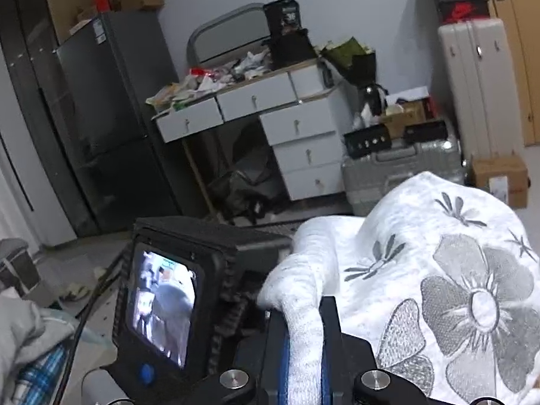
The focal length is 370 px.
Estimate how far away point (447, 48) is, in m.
1.210
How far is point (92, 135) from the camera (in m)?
1.871
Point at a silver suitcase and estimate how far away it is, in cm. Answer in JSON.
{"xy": [371, 176], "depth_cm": 133.0}
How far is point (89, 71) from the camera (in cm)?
166.6
